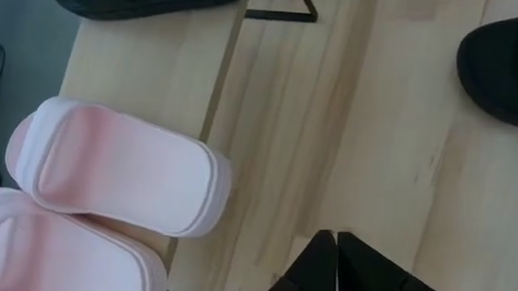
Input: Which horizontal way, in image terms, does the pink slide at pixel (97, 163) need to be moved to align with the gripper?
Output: right
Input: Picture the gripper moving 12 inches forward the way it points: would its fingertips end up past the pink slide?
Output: yes
